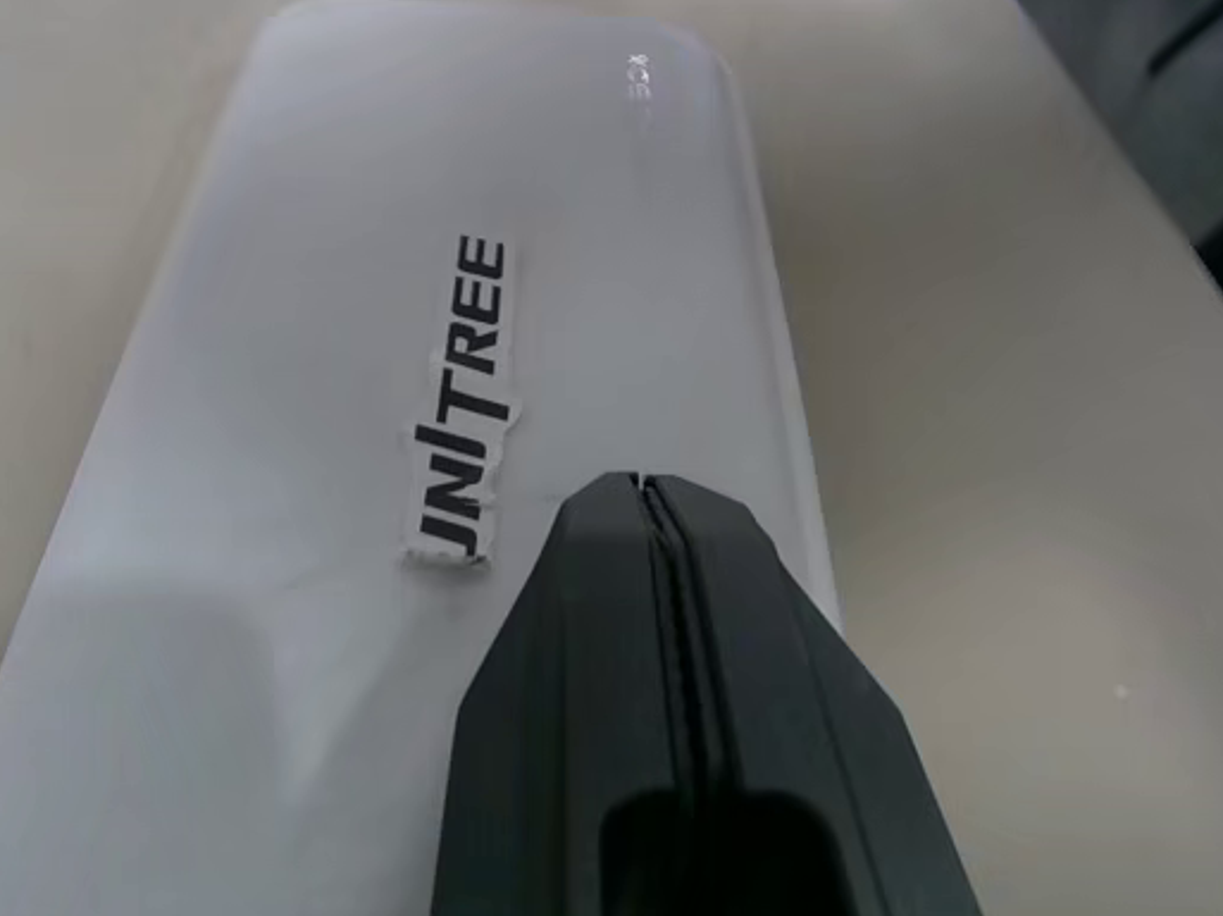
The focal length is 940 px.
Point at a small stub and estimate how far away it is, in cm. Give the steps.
Pixel: (461, 430)
Edge pixels: (432, 395), (518, 412)
Size in pixels = √((518 - 432)² + (412 - 395)²) = 88 px
Physical size ≈ 1.1 cm
Depth = focal length × physical size / size in pixels = 940 × 1.1 / 88 = 11.8 cm
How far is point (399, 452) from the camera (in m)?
0.110
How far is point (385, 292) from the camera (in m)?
0.125
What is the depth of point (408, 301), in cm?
12.4
